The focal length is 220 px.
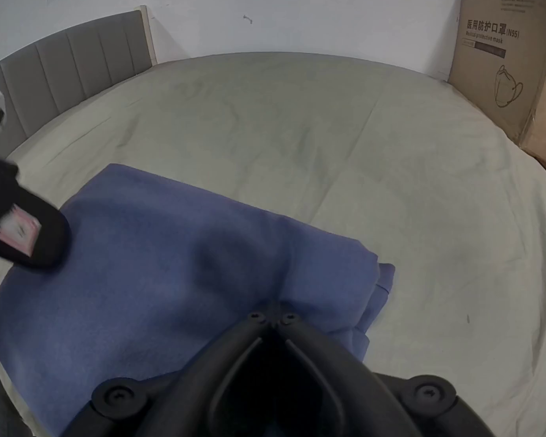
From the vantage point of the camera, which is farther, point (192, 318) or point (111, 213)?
point (111, 213)

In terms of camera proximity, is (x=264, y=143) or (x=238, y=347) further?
(x=264, y=143)

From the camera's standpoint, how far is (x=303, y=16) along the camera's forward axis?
0.68 m

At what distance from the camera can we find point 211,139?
0.25 metres

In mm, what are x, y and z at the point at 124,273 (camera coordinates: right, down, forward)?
(-89, 34, 113)

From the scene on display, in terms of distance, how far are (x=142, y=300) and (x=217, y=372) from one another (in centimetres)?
7.3

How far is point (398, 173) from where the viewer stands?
0.656 feet

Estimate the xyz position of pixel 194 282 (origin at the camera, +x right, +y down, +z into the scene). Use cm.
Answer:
(-4.3, 3.5, 11.6)

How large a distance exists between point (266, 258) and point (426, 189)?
0.17m

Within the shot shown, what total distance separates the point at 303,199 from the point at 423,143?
0.680 ft

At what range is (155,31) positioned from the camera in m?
0.83

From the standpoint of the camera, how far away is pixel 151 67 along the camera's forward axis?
36.69 inches

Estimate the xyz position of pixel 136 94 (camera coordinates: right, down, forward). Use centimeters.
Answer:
(-36.8, -32.8, 46.7)

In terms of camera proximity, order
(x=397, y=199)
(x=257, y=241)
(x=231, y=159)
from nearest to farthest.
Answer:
(x=257, y=241) → (x=397, y=199) → (x=231, y=159)

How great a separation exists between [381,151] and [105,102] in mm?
718

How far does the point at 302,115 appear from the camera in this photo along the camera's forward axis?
28.8 cm

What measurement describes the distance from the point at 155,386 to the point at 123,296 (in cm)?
7.1

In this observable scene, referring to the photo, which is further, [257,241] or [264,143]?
[264,143]

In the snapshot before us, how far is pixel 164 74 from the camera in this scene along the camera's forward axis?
62.4 cm

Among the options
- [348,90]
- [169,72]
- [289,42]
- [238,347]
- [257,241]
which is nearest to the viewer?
[238,347]

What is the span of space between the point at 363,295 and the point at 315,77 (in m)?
0.51

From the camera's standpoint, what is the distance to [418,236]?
0.15m

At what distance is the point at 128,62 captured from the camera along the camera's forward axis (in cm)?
78.3
